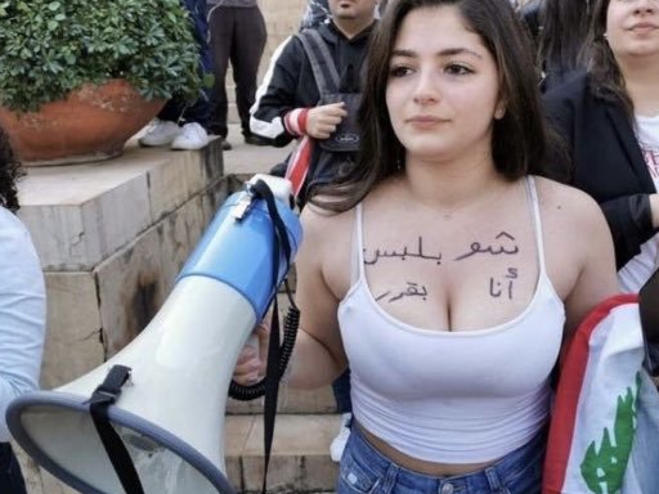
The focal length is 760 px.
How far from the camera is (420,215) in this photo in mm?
1581

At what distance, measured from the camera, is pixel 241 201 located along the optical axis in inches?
51.4

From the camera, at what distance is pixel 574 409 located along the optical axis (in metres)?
1.42

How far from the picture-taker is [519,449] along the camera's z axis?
5.04 ft

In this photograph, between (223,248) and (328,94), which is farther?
(328,94)

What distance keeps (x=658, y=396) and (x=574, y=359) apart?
0.16 m

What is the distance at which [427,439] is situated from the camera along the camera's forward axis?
1.52m

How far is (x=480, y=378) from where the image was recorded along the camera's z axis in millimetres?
1410

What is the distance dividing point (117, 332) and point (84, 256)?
330 millimetres

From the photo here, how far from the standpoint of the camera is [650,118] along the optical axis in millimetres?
2047

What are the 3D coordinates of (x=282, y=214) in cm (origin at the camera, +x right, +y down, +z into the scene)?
(-8, -6, 132)

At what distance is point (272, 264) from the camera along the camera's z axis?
4.19 ft

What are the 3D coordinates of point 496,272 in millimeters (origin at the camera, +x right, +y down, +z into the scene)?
(327, 49, 1478)

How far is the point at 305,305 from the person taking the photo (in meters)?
1.65

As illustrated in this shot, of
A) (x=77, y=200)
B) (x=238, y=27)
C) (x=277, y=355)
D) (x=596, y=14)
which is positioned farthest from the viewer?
(x=238, y=27)

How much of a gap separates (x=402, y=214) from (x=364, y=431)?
48 centimetres

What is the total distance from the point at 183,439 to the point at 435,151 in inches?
28.7

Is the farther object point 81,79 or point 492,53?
point 81,79

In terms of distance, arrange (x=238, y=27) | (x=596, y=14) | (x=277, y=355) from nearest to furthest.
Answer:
(x=277, y=355) → (x=596, y=14) → (x=238, y=27)

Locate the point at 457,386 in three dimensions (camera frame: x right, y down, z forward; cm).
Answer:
(24, 26, 143)

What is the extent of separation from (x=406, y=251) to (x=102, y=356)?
1616mm

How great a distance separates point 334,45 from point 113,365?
2354 mm
